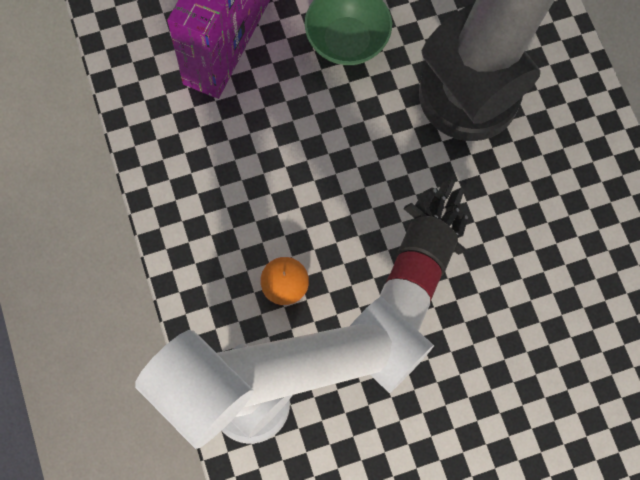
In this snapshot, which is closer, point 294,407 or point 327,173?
point 294,407

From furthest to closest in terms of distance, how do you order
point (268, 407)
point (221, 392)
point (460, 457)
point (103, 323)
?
point (103, 323) > point (460, 457) > point (268, 407) > point (221, 392)

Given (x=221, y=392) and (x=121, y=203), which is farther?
(x=121, y=203)

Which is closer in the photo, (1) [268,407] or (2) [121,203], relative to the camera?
(1) [268,407]

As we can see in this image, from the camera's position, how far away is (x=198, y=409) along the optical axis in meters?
0.875

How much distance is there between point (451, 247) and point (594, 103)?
0.353 m

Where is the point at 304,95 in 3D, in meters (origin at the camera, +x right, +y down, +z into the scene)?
(-0.021, -0.195, 1.371)

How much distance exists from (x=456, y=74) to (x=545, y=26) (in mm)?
232

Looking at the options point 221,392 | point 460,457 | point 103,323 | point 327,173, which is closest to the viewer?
point 221,392

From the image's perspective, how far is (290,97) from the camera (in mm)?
1370

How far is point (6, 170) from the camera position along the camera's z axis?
2.171m

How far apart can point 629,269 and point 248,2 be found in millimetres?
598

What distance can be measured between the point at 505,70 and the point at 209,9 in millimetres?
363

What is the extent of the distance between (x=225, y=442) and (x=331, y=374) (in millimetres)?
273

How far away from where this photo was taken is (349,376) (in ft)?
3.421

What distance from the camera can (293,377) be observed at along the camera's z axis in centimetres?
96.9

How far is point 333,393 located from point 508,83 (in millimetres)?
432

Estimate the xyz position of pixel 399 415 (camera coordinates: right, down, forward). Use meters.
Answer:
(0.097, 0.215, 1.243)

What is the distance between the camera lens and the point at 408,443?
1.233 meters

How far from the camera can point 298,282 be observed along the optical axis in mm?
1240

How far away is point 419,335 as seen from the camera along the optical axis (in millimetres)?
1100

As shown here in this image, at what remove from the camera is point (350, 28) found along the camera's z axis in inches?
55.06

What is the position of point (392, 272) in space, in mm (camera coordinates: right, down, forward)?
(82, 37, 1153)
